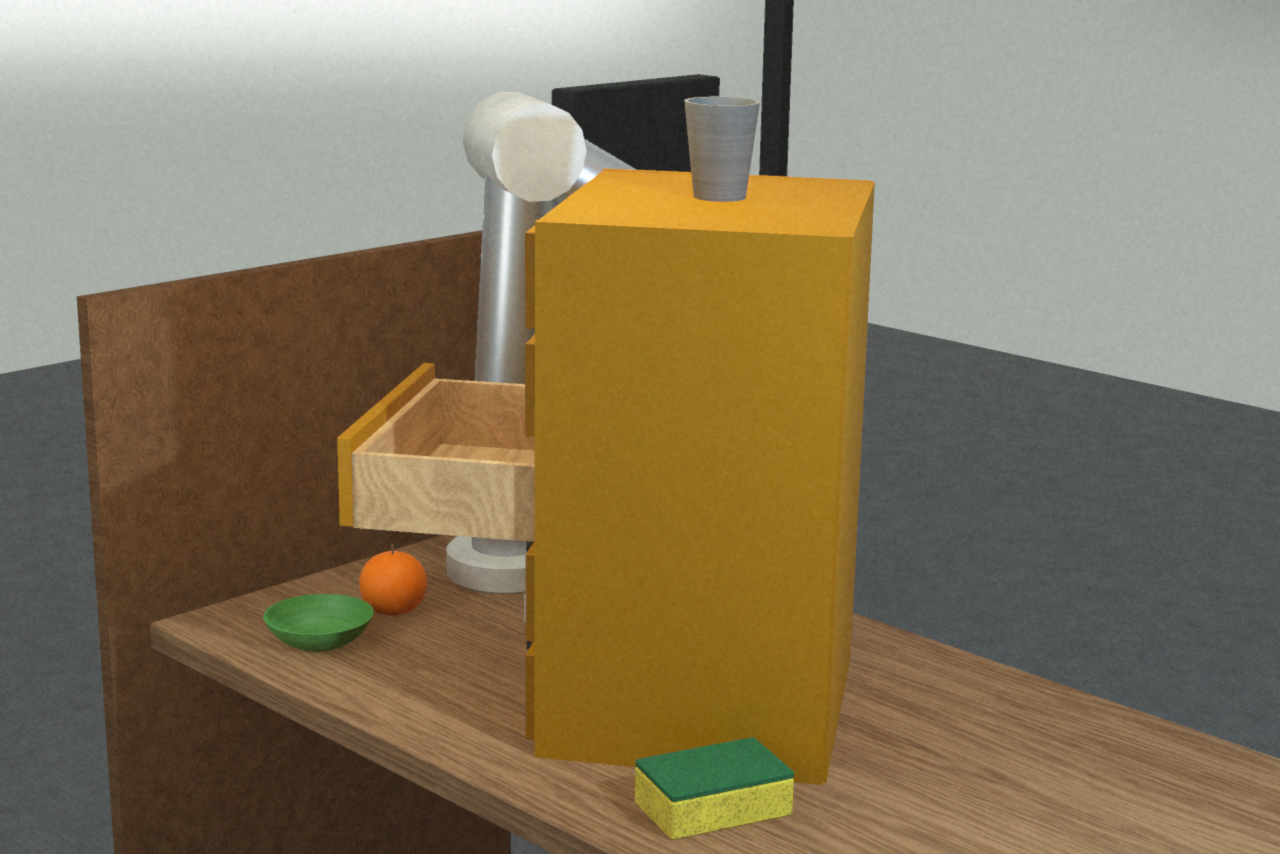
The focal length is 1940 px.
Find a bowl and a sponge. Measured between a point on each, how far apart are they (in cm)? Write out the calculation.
Bowl: pixel (318, 621), depth: about 200.5 cm
Sponge: pixel (713, 787), depth: about 159.2 cm
Gap in the image plane: about 40.4 cm
Depth gap = 200.5 - 159.2 = 41.3 cm
Distance = sqrt(gap in the image plane^2 + depth gap^2) = sqrt(40.4^2 + 41.3^2) = 57.8 cm
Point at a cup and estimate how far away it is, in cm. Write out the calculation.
Position in the image: (721, 145)
Edge pixels: (722, 97), (722, 201)
Apparent size = 201 - 97 = 104 px
Physical size: about 9.1 cm
Distance = focal length * physical size / apparent size = 1940 * 9.1 / 104 = 169.8 cm
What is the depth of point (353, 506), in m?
1.711
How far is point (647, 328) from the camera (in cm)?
160.1
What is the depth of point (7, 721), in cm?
381.4
